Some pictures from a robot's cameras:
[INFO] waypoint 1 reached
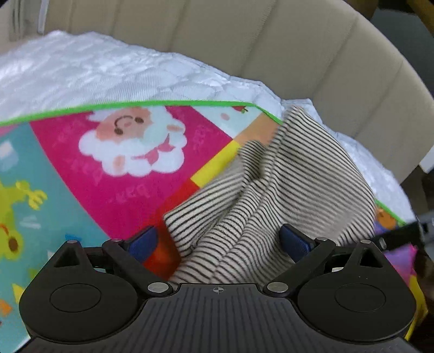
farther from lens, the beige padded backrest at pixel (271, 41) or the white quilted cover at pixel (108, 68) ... the beige padded backrest
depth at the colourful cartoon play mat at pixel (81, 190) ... 14 cm
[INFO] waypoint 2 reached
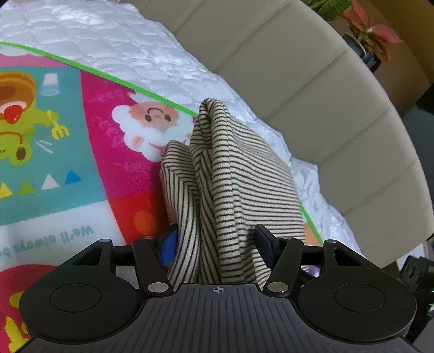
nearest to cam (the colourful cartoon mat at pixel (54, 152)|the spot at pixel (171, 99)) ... the colourful cartoon mat at pixel (54, 152)
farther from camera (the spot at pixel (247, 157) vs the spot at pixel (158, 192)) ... the spot at pixel (158, 192)
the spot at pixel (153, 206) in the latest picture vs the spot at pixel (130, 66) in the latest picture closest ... the spot at pixel (153, 206) in the latest picture
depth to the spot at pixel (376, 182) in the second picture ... 44 cm
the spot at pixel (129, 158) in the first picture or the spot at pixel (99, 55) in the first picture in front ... the spot at pixel (129, 158) in the first picture
